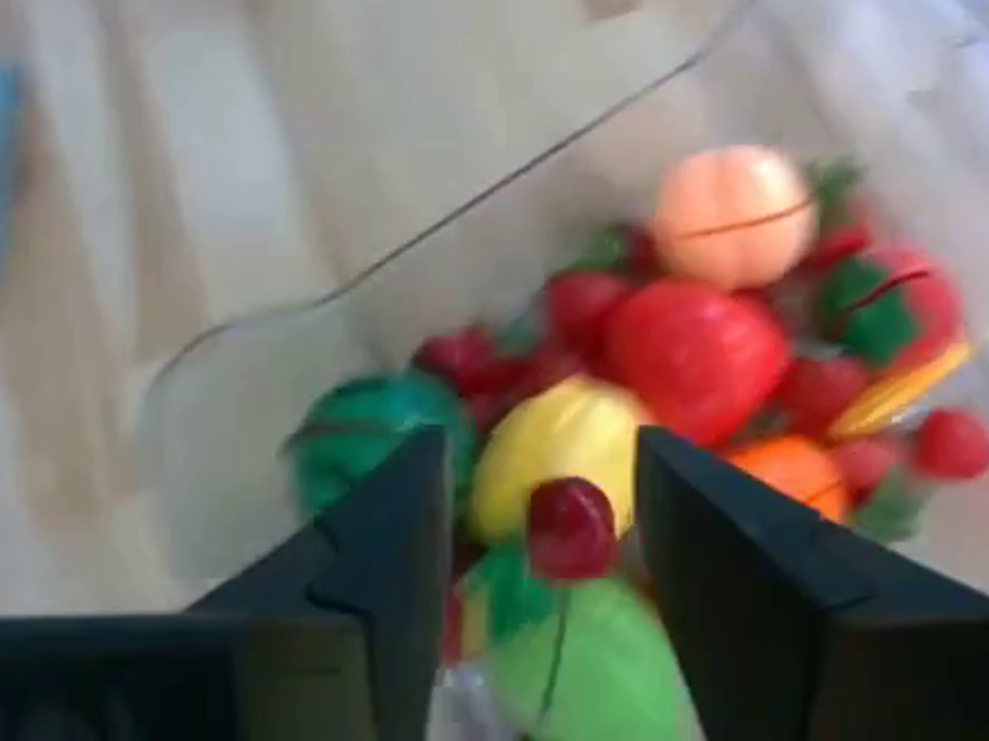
**Work out how far left or right the red toy tomato near (x=698, y=349) is from the claw. Report lengths in inches. Number only. Count right as positive.**
2.1

**By how much should the gripper move forward to bring its tips level with the red ball-shaped fruit near (x=954, y=434) (inches)? Number only.**
4.9

**Determine the axial distance between the fingertips and the red toy tomato near (x=698, y=349). Report lengths in inches. Number only.**
4.5

**Say whether the red ball-shaped fruit near (x=954, y=434) is left of the gripper. Return a boolean.**
false

